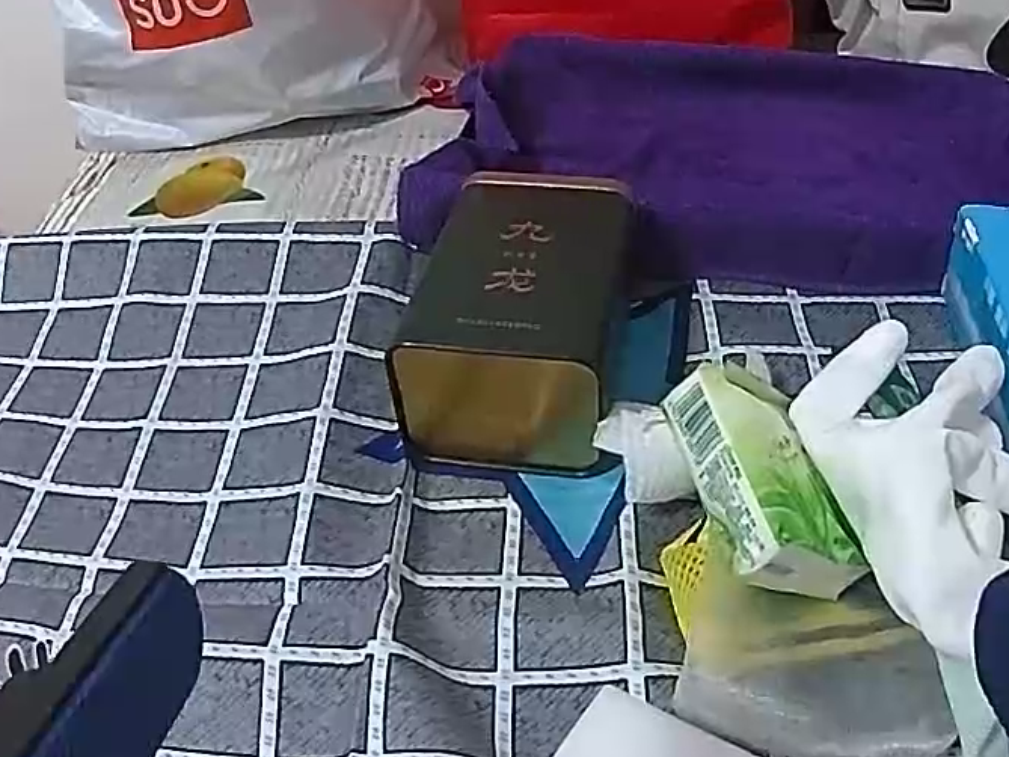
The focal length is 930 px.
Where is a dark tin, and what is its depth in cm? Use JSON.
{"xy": [518, 317], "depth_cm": 33.7}
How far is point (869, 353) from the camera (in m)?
0.317
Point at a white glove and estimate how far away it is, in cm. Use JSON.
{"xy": [917, 468], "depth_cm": 25.2}
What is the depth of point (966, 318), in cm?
40.1
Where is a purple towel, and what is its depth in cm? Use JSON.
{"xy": [759, 151], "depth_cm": 54.7}
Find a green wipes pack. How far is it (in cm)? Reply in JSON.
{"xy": [759, 490], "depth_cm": 26.8}
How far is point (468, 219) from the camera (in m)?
0.389
